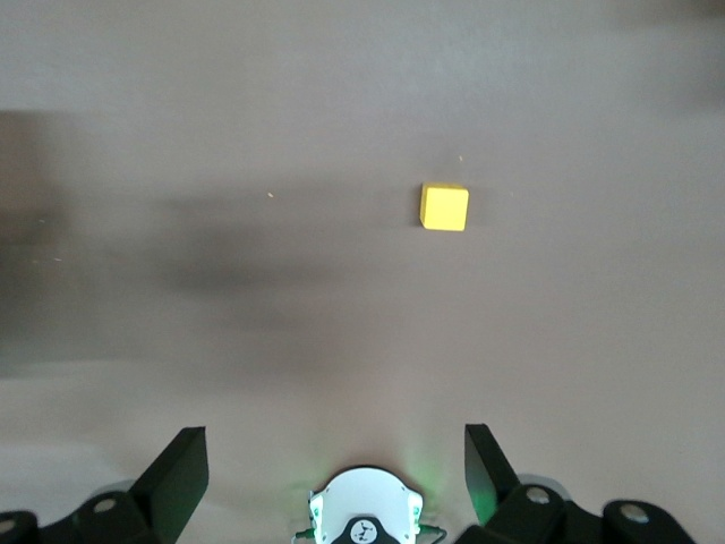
What distance along the pointing axis separates the jaws from the yellow block @ column 444, row 201?
A: 0.180 meters
B: 0.369 meters
B
Left of the end effector or right of it, where's the yellow block @ column 444, row 201?
A: right
B: left
A
Before grasping, in my camera's picture, do I need to go up or down to point straight at the yellow block @ column 444, row 201?
A: up
B: down
A
